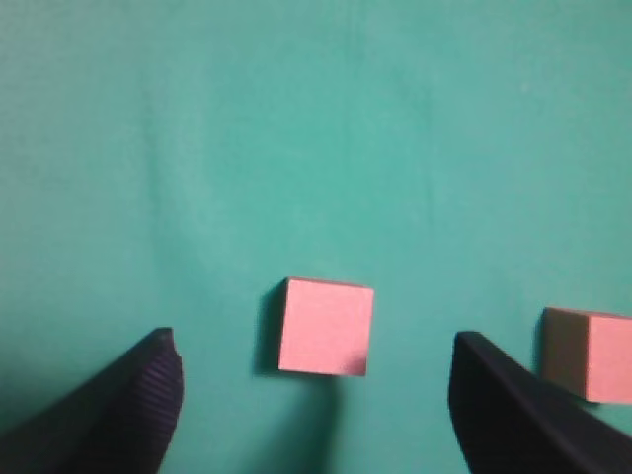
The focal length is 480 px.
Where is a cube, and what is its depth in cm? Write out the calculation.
Pixel: (326, 327)
Edges: (321, 373), (331, 282)
Size in the image = sqrt((331 - 321)^2 + (373 - 282)^2) = 92 px
Physical size: about 3.0 cm
Distance from the camera = focal length * physical size / size in the image = 480 * 3.0 / 92 = 15.7 cm
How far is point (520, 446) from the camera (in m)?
0.084
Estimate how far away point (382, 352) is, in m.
0.190
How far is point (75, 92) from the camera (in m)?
0.187
